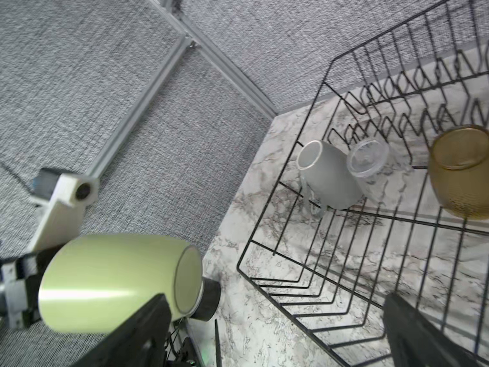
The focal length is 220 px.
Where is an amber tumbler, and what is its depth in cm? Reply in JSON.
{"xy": [475, 180], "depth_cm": 19.9}
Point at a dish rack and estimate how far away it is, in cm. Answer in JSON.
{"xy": [325, 266], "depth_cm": 38.5}
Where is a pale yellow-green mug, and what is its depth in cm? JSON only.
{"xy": [106, 273], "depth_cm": 16.8}
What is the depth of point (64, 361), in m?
0.626
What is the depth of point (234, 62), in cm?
78.8
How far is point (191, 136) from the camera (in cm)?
76.2
